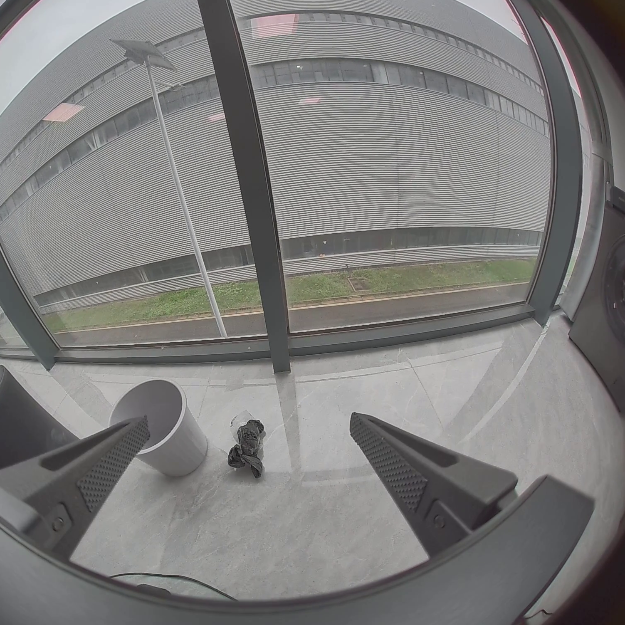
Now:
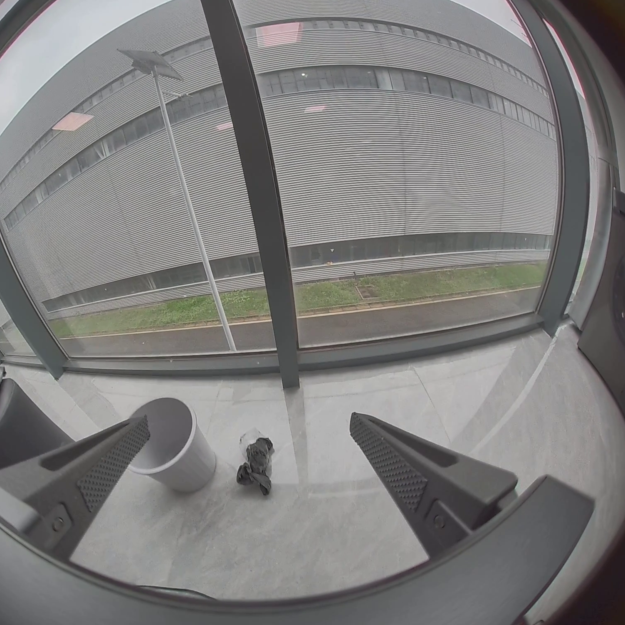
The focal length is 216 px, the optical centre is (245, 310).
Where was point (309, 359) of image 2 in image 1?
[299, 344]
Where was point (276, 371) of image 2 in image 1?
[267, 356]
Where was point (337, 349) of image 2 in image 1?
[327, 339]
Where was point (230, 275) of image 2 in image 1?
[222, 266]
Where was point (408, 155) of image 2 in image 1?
[400, 149]
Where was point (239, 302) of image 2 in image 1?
[232, 294]
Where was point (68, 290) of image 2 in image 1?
[60, 283]
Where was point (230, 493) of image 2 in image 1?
[221, 477]
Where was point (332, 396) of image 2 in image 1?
[323, 385]
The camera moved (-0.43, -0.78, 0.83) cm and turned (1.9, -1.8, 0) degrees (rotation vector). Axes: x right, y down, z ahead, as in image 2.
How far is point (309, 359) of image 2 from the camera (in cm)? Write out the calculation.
Match in image 1: (299, 344)
Lens distortion: small
With the camera's turn undone = (299, 344) rotated by (-1.9, 1.8, 0) degrees = (307, 352)
Disparity in y = 352 − 359 = -7 px, too small to triangulate
Estimated depth ≈ 82.9 cm
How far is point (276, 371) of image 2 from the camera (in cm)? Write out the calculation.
Match in image 1: (267, 356)
Lens distortion: small
With the camera's turn undone = (267, 356) rotated by (-1.9, 1.8, 0) degrees = (274, 364)
Disparity in y = 364 − 371 = -7 px, too small to triangulate
Estimated depth ≈ 85.3 cm
